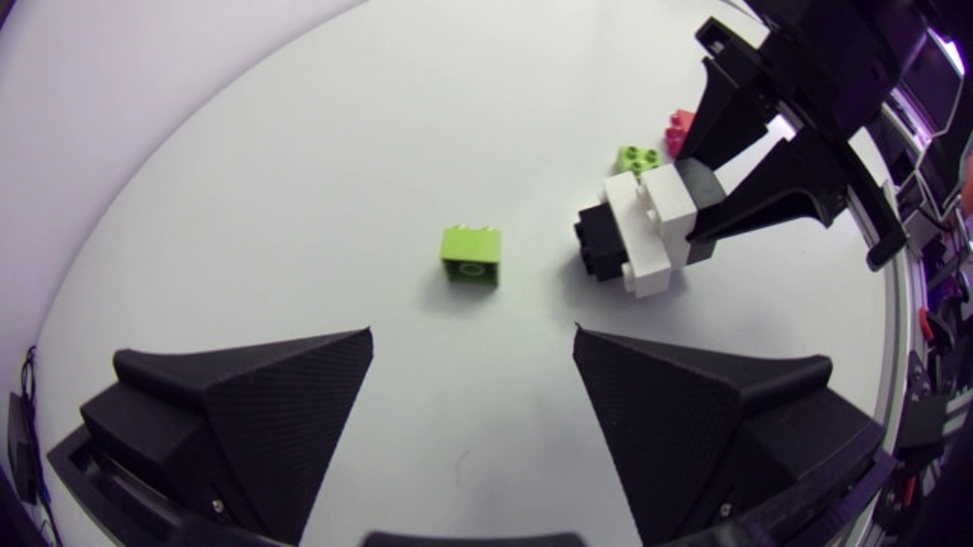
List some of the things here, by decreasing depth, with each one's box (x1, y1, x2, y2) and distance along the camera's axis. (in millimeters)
red toy brick: [664, 109, 695, 160], 227 mm
green toy brick: [616, 146, 660, 176], 217 mm
green toy brick: [441, 225, 500, 286], 180 mm

